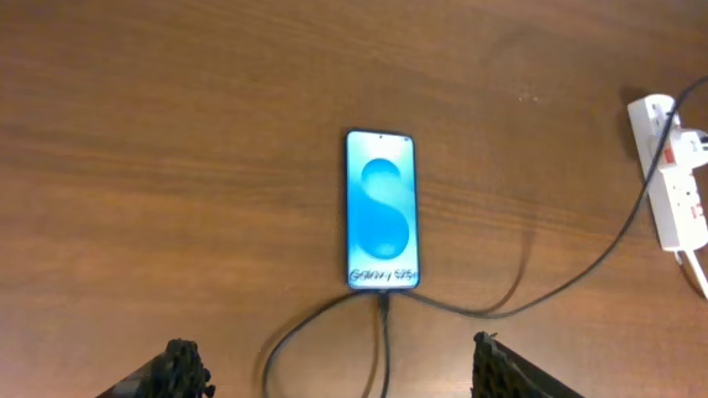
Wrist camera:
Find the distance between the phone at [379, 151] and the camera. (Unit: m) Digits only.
0.409

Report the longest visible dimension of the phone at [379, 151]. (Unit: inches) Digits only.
6.2

